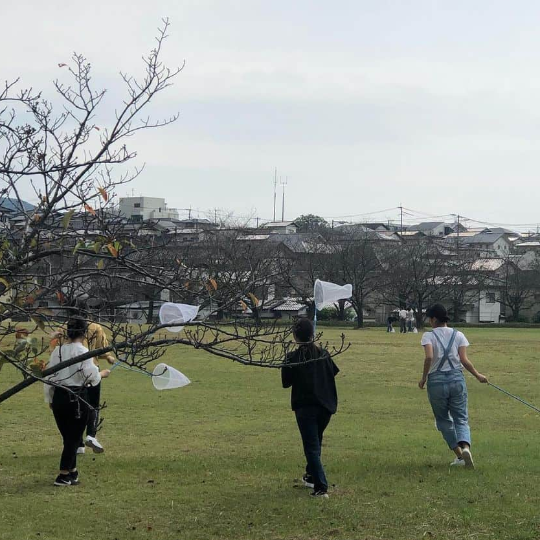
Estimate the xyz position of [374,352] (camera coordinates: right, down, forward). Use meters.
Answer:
(3.64, 2.87, 31.75)

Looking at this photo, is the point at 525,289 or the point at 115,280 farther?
the point at 525,289

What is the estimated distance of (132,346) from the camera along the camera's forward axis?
4.60 metres

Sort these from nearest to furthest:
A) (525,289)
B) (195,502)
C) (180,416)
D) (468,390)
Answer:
1. (195,502)
2. (180,416)
3. (468,390)
4. (525,289)

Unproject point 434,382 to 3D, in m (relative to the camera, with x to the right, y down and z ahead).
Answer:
(1.69, 1.15, 9.35)

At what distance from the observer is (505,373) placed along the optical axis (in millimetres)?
23790

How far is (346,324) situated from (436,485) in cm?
5720

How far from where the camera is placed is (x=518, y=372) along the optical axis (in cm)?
2392

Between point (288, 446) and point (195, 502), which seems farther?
point (288, 446)

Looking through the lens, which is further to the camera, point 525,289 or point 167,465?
point 525,289

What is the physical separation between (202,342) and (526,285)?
73.3m

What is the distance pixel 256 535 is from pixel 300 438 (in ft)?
16.3

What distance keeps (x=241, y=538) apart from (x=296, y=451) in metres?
3.91

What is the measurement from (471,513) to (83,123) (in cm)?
448

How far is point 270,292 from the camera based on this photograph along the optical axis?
7.74 metres

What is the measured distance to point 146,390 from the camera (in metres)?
18.0

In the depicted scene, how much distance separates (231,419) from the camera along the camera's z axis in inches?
552

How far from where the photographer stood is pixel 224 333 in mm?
4703

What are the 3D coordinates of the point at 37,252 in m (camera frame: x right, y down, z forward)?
(-1.23, -0.09, 4.86)

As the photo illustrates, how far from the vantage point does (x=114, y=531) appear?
706 centimetres

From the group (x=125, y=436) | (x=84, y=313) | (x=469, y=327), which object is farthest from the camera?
(x=469, y=327)

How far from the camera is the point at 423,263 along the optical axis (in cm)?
7401

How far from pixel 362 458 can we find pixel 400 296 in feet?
207
